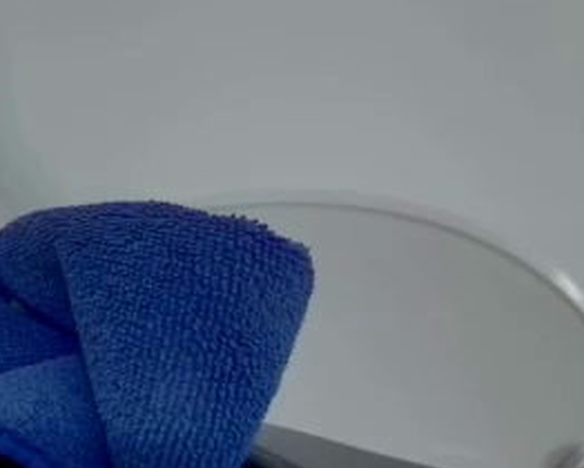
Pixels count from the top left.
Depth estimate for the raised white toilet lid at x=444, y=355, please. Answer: I'd say 449 mm.
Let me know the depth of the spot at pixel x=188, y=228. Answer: Estimated at 77 mm.
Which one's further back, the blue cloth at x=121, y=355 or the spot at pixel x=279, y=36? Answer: My answer is the spot at pixel x=279, y=36.
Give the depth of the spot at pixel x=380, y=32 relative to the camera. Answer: 346 mm from the camera.
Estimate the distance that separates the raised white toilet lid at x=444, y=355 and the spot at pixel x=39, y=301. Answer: 482 mm or so.
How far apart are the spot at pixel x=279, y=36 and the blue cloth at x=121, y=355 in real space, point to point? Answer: roughly 364 mm
